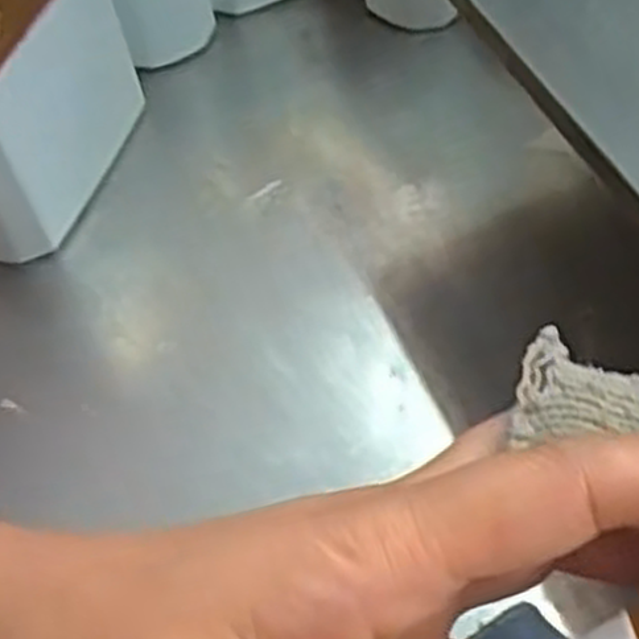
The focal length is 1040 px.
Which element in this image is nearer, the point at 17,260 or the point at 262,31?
the point at 17,260

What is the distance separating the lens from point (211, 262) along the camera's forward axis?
0.457 metres

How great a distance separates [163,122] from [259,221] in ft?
0.273

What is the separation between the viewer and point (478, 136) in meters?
0.489

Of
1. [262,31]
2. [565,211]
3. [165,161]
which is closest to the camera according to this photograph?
[565,211]

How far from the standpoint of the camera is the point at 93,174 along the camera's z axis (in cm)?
47.6

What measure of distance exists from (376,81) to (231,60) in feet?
0.250

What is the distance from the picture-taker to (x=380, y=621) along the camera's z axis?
17.6cm

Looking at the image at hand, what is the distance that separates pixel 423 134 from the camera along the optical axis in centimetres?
49.6

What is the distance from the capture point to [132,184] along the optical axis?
0.487 meters

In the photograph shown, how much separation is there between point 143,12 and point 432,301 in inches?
7.86

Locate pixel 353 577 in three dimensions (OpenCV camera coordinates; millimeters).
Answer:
(6, 44, 174)

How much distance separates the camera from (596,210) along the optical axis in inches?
17.13

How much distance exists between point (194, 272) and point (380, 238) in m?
0.084

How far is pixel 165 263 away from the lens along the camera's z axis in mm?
459

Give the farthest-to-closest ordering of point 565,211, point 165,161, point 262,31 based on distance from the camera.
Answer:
point 262,31
point 165,161
point 565,211

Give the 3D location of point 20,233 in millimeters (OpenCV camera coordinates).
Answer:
(-128, -37, 452)

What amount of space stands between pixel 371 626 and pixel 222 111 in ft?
1.238

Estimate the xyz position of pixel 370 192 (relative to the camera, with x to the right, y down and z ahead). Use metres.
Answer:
(0.024, -0.058, 0.482)

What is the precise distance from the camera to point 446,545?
0.566ft

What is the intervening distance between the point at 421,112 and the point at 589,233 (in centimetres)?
11.3
